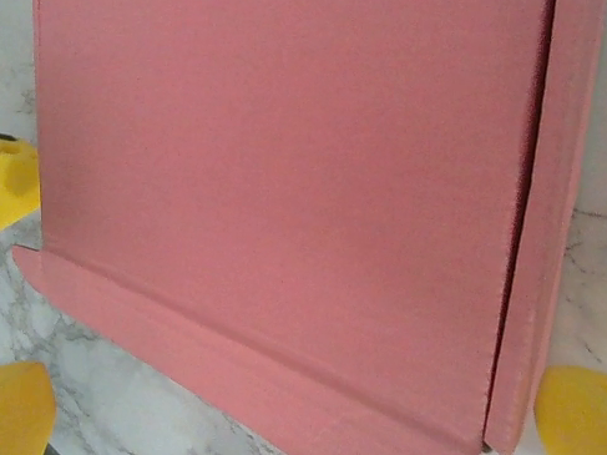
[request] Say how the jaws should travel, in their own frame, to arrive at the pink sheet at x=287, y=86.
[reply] 0.002 meters to the left, 0.048 meters up and 0.046 meters forward in the gripper frame.
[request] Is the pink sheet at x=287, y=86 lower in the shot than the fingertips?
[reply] No.
